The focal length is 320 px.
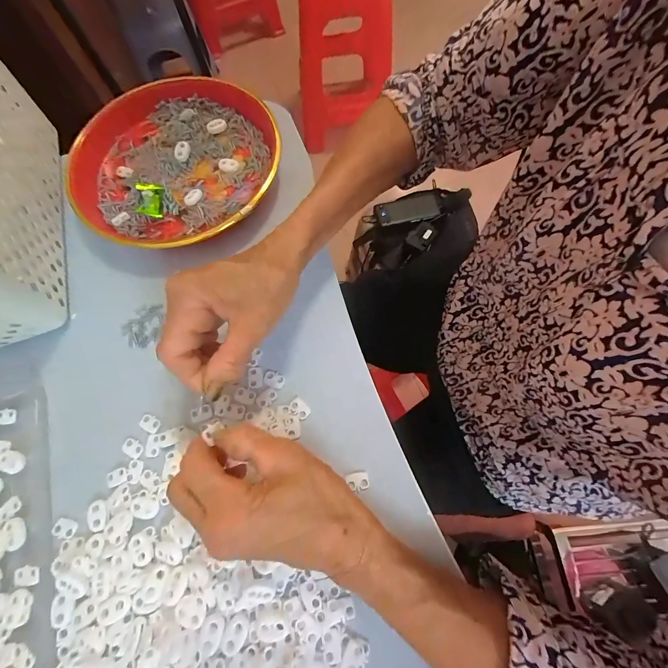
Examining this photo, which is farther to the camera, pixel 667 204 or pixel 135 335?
pixel 135 335

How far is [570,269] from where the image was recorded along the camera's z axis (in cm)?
22.2

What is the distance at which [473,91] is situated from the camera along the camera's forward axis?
0.829 feet

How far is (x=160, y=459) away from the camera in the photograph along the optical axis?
260 mm

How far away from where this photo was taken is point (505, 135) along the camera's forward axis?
0.28 metres

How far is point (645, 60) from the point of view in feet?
0.58

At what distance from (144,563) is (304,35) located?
1.33 meters

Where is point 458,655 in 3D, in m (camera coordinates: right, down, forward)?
(0.068, 0.177, 0.173)

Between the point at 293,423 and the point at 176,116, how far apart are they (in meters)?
0.38

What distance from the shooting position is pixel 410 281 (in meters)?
0.53

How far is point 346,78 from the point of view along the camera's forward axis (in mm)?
1551

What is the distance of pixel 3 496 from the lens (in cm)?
24.9

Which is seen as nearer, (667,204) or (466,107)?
(667,204)

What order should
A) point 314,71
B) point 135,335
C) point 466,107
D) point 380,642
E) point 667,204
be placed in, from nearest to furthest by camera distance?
point 667,204
point 380,642
point 466,107
point 135,335
point 314,71

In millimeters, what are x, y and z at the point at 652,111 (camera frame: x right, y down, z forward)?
(164, -114, 162)

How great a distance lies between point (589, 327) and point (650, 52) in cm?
15.4

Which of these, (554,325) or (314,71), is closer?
(554,325)

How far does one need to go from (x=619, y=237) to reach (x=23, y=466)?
455 mm

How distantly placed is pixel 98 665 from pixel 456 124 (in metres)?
0.50

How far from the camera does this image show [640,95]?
165 mm

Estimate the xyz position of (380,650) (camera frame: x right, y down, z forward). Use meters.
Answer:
(0.031, 0.211, 0.210)

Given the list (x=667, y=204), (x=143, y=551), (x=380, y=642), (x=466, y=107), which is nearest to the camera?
(x=667, y=204)

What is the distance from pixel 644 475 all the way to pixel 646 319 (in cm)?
12.5
